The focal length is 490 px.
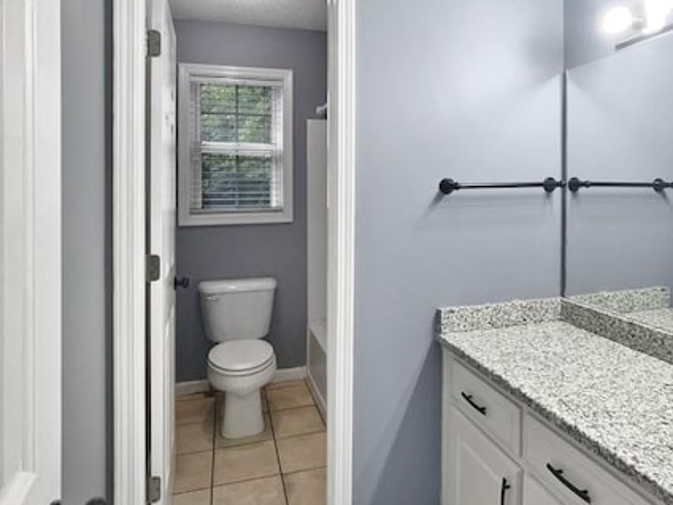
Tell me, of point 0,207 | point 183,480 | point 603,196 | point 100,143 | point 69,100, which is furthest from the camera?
point 183,480

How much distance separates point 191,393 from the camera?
10.8 ft

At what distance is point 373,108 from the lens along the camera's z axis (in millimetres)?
1640

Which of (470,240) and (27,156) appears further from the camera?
(470,240)

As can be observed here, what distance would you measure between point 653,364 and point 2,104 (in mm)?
1599

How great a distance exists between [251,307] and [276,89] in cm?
148

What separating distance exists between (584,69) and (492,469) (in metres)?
1.43

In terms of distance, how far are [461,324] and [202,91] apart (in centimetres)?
241

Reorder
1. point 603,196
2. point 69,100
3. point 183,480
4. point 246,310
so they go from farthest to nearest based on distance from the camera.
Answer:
point 246,310
point 183,480
point 603,196
point 69,100

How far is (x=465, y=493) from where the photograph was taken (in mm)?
1576

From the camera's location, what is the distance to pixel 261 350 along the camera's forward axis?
2758 millimetres

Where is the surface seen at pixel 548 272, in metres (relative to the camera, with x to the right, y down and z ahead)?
(0.83, 0.08, 1.85)

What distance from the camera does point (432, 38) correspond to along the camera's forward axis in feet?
5.54

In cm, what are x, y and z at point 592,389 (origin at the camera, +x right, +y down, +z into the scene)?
(66, 35, 120)

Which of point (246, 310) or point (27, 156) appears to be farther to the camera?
point (246, 310)

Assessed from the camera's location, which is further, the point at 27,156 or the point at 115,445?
the point at 115,445

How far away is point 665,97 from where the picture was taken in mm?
1501

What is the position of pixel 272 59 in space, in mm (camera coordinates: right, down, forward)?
(-418, -1287, 3334)

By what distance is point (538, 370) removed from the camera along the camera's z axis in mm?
1334

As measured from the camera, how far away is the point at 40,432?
1.96 feet

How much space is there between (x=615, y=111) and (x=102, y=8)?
1.66m

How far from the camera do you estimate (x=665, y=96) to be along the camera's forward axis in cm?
150

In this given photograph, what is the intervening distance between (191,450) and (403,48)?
219 cm
